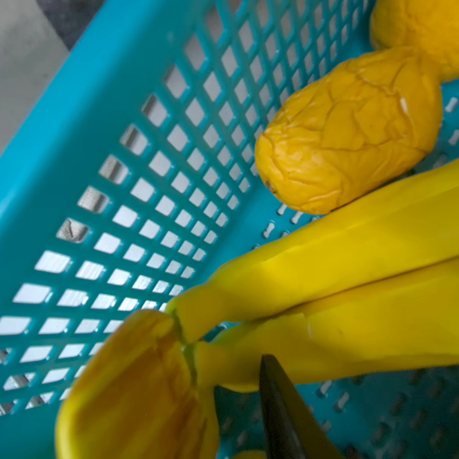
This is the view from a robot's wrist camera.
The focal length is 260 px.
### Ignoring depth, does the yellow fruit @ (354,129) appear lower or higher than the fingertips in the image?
In the image, the yellow fruit @ (354,129) appears higher than the fingertips.

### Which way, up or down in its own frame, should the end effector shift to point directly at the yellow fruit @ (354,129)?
Move up.

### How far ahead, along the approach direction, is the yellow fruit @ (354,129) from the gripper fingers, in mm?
Around 40 mm forward.

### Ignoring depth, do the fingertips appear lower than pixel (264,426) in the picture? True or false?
False.

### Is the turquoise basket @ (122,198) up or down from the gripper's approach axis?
Move up.

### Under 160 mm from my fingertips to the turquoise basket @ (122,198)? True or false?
True.

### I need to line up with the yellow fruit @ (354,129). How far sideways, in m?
It comes to 0.055 m to the right.

